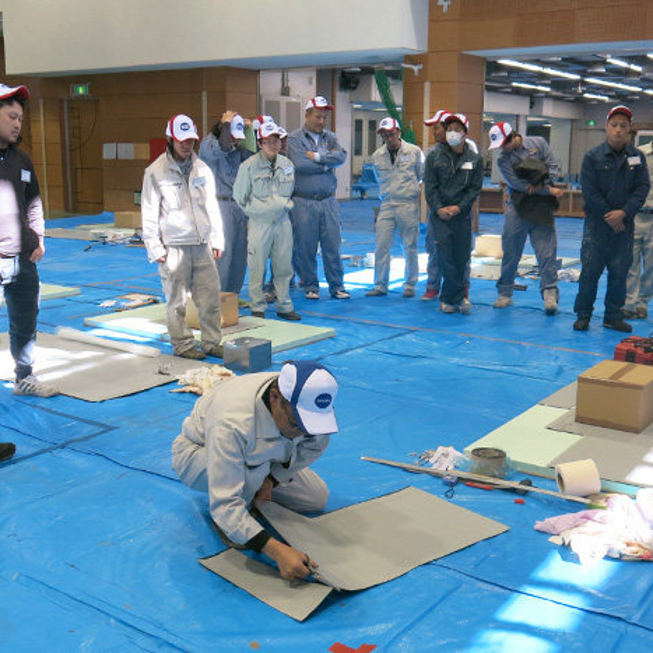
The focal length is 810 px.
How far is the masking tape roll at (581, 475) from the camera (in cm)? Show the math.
Edge pixels: (555, 478), (600, 478)
Physical size ≈ 18.9 cm
Apparent size = 600 - 555 = 45 px
Distance = focal length * physical size / apparent size = 810 * 18.9 / 45 = 340.2 cm
